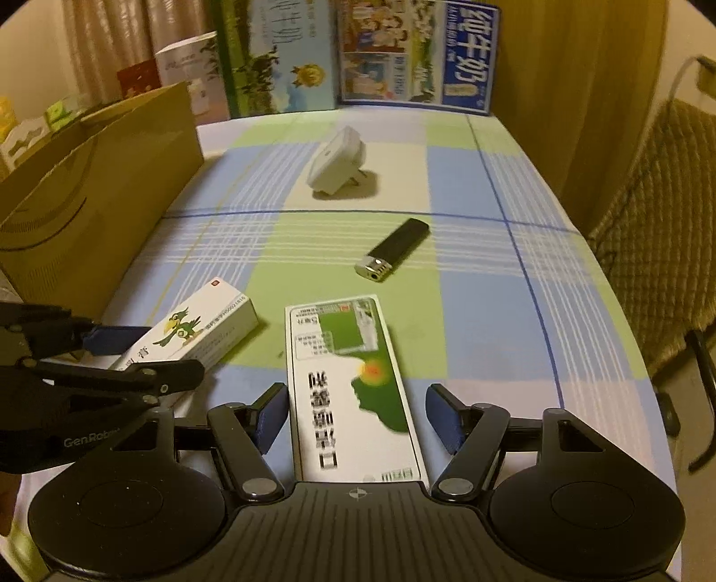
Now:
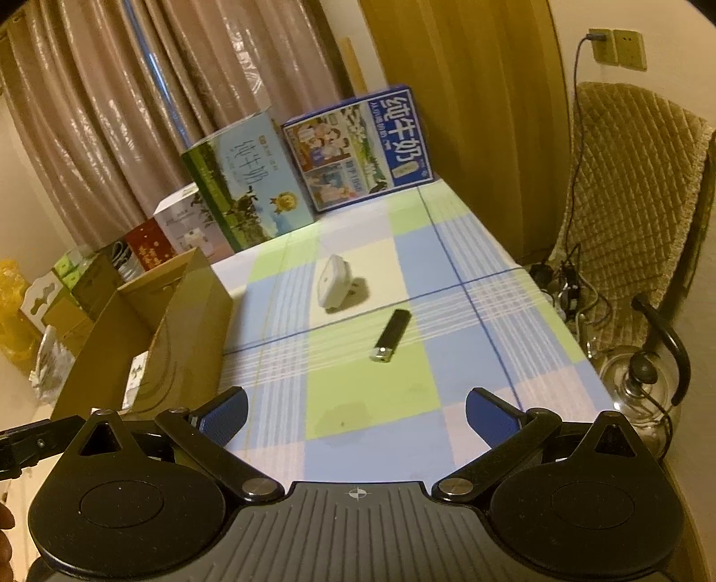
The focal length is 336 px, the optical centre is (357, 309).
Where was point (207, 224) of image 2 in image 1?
[211, 76]
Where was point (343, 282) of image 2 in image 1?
[351, 160]
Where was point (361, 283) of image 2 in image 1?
[372, 177]
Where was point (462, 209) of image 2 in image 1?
[515, 150]
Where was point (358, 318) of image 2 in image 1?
[354, 214]
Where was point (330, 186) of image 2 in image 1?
[368, 77]
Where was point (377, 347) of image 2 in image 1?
[371, 256]
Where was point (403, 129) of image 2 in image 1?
[475, 47]
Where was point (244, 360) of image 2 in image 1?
[184, 229]
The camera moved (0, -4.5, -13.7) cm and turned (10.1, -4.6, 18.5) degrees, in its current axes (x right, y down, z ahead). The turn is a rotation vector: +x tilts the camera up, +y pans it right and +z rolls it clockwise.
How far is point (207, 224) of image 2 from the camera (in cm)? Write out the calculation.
Match in image 1: (211, 76)
Lens distortion: too large to triangulate
Estimated depth ≈ 67.8 cm
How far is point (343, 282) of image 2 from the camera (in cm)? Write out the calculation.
Match in image 1: (351, 160)
Lens distortion: too large to triangulate
Estimated depth ≈ 44.8 cm
